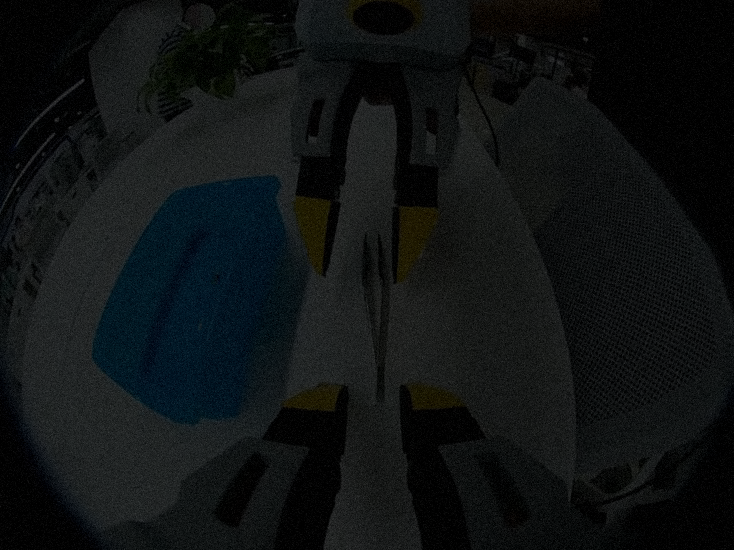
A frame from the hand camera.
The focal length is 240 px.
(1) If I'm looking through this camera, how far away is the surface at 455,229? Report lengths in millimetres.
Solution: 200mm.
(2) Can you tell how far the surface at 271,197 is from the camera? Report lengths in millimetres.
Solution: Roughly 149mm.
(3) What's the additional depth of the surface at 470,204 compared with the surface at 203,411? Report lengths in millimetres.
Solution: Just about 140mm.
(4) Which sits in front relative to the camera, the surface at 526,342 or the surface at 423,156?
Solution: The surface at 423,156 is closest.
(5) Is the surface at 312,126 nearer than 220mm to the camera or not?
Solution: yes
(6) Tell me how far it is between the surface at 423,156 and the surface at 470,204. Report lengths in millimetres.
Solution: It's about 133mm.
